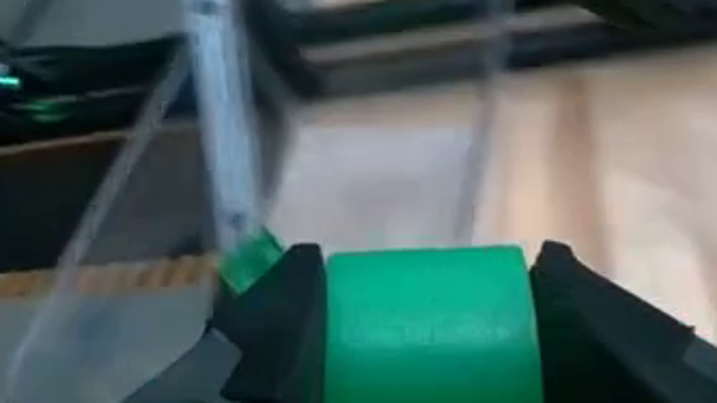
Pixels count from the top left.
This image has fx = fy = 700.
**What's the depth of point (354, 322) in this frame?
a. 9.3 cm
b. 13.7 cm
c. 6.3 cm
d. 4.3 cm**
a

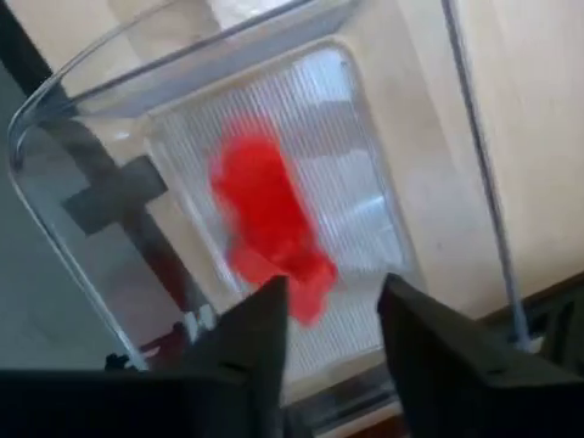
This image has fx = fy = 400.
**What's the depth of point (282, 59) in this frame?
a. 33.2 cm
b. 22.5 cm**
b

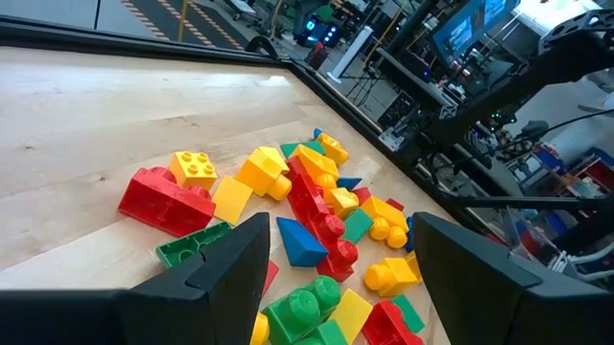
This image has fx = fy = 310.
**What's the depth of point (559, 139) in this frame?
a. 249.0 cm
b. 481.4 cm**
b

